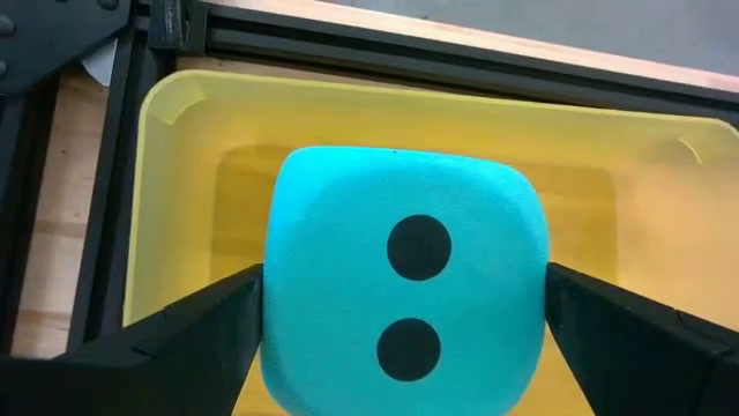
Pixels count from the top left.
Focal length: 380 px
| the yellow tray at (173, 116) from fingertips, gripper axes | 89 millimeters to the left; 40 millimeters up; 54 millimeters forward |
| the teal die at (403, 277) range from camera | 98 millimeters |
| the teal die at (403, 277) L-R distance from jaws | 2 millimeters to the left |
